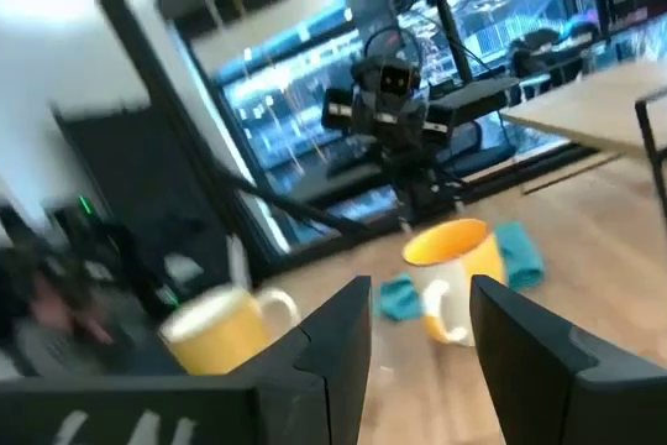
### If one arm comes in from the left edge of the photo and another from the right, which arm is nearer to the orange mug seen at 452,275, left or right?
right

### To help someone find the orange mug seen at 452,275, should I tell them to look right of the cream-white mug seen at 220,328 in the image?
yes

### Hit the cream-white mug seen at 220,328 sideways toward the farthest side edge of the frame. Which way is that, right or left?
right

